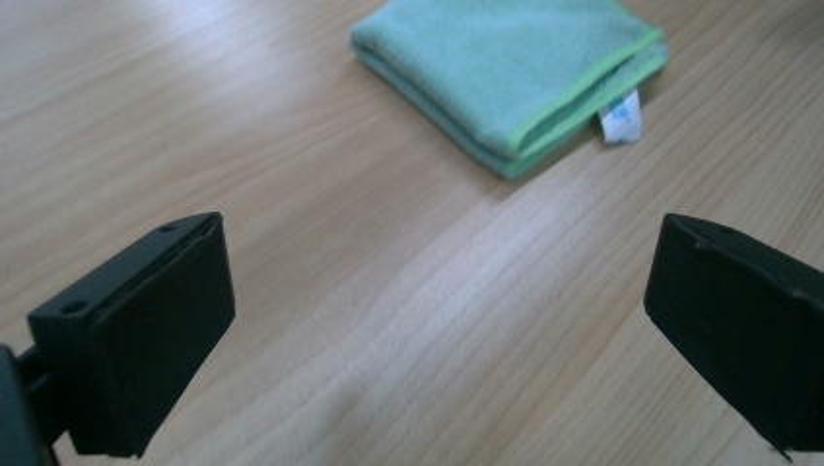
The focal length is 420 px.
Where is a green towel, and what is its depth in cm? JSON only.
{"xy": [510, 66], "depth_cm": 19.6}
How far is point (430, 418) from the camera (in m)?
0.144
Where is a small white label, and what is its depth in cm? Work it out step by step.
Location: (622, 123)
Opposite edges: (618, 100), (624, 142)
Size in the image = sqrt((624 - 618)^2 + (142 - 100)^2) = 42 px
True size: about 2.0 cm
Depth = focal length * true size / size in the image = 420 * 2.0 / 42 = 20.0 cm
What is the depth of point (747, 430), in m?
0.139
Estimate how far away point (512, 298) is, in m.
0.164
